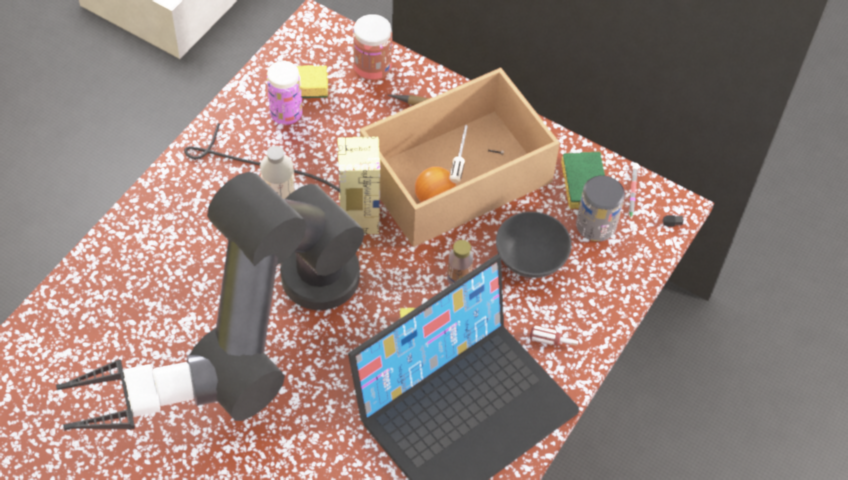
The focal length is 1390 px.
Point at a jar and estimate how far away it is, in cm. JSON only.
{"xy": [372, 47], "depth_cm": 263.6}
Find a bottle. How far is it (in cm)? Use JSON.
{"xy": [459, 261], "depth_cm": 240.0}
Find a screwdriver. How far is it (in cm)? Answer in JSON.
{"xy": [458, 163], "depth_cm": 250.7}
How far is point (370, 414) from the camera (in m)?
2.30
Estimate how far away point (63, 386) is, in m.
2.15
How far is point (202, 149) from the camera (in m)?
2.60
